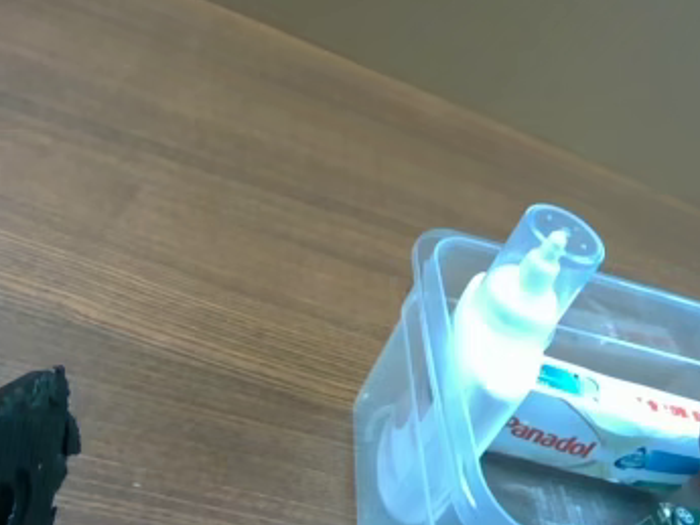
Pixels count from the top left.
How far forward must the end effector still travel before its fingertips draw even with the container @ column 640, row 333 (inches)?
Around 7.7 inches forward.
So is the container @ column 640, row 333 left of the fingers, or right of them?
Looks like right.
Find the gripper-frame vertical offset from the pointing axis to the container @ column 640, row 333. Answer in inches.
Move 5.9 inches down.
